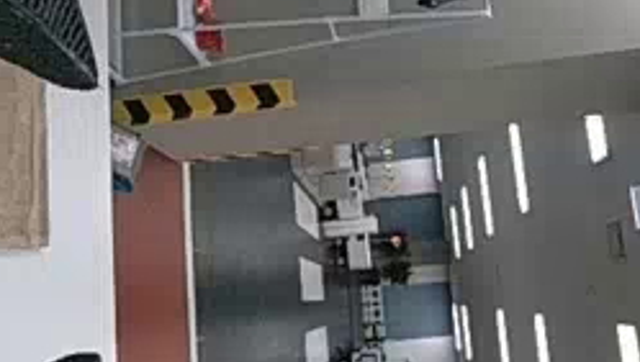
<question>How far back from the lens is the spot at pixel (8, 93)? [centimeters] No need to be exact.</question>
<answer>About 52 centimeters</answer>
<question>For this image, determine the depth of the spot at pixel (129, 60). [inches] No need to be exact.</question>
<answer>About 95 inches</answer>
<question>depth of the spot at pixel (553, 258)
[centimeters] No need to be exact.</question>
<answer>About 550 centimeters</answer>
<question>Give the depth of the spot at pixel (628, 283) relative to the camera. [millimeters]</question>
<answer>About 3707 millimeters</answer>
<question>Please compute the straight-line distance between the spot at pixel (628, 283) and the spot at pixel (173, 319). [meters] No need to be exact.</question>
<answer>About 2.96 meters</answer>
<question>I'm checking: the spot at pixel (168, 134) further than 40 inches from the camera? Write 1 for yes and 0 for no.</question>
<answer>1</answer>
